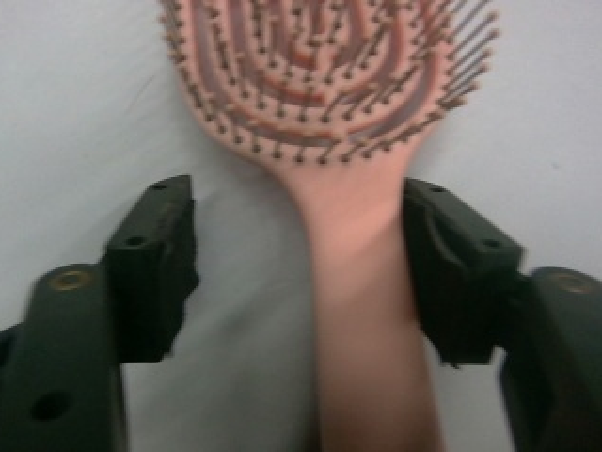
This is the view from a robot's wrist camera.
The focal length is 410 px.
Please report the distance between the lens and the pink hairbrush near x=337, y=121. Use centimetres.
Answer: 9.7cm
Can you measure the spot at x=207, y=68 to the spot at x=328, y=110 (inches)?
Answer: 1.2in
